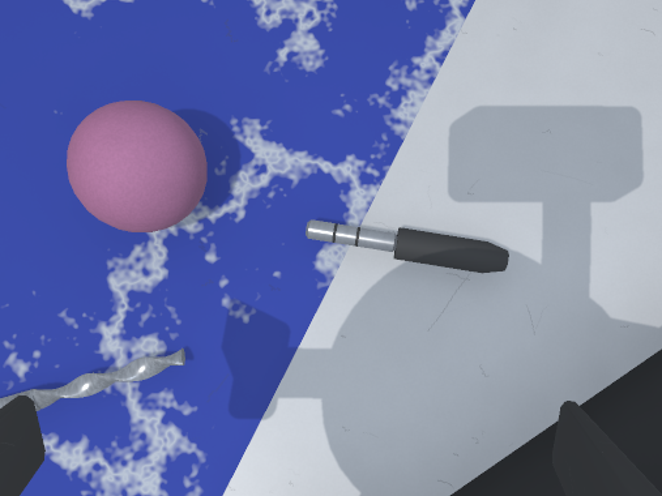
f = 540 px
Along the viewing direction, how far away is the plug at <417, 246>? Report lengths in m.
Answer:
0.173
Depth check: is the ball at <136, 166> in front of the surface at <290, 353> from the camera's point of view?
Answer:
Yep
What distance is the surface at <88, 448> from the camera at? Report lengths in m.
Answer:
0.176
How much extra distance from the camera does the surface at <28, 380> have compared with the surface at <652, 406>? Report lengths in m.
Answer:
0.044
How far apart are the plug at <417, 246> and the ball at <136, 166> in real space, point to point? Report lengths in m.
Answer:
0.086
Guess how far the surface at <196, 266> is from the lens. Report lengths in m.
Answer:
0.186
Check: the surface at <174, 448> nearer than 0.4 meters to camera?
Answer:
Yep
